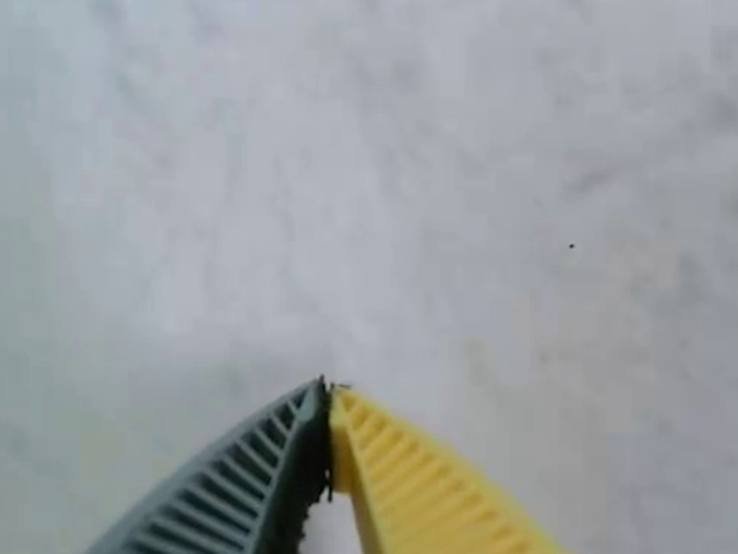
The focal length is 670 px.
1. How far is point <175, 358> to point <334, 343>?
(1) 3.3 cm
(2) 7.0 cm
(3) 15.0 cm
1
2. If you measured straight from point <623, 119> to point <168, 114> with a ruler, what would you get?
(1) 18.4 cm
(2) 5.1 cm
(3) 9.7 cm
3
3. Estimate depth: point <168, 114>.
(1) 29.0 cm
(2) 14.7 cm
2
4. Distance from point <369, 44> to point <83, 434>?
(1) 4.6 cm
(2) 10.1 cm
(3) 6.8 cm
2
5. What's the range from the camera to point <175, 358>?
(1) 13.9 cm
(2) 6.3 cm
1
